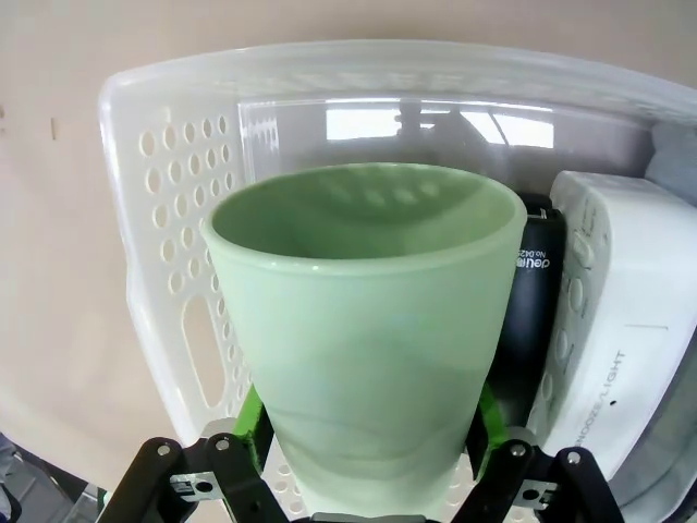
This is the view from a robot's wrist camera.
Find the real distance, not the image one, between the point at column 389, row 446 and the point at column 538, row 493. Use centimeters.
Estimated: 4.5 cm.
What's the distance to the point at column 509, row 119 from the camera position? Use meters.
It's 0.137 m away.
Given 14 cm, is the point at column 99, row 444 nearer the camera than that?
nope
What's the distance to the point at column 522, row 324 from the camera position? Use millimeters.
Maybe 133 mm.
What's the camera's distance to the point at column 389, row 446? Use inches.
Looks like 3.6 in.
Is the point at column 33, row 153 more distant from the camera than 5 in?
yep
